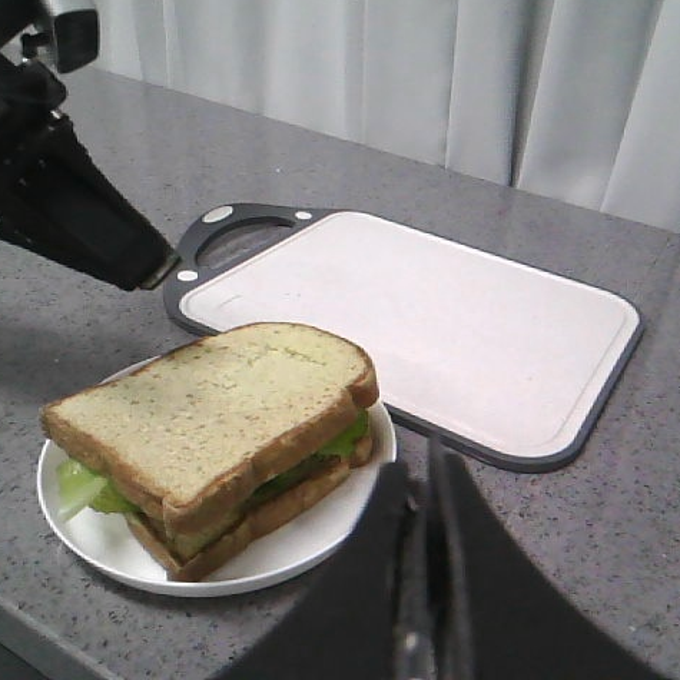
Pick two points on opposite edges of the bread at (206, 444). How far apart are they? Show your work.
Actual size ~ 13.2 cm
Edge pixels: (114, 484), (373, 373)
Size in the image = sqrt((373 - 114)**2 + (484 - 373)**2) = 282 px
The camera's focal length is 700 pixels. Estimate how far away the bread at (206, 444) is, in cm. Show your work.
Depth = focal length * actual size / size in the image = 700 * 13.2 / 282 = 32.8 cm
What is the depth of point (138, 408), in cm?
33.9
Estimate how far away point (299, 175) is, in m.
0.778
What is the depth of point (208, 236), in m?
0.602
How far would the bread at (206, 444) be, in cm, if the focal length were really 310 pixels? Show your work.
Depth = focal length * actual size / size in the image = 310 * 13.2 / 282 = 14.5 cm
